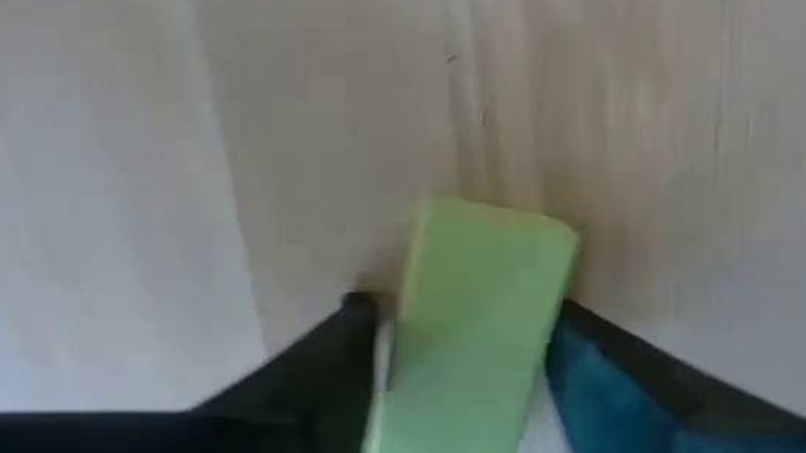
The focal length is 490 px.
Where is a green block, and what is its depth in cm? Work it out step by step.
Position in the image: (489, 260)
Endpoints: (395, 334), (538, 365)
Size in pixels = √((538 - 395)² + (365 - 334)²) = 146 px
Actual size ≈ 2.5 cm
Distance from the camera = focal length × actual size / size in pixels = 490 × 2.5 / 146 = 8.4 cm
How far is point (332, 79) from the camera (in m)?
0.077
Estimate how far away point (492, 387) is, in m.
0.085
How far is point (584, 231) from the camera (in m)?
0.085
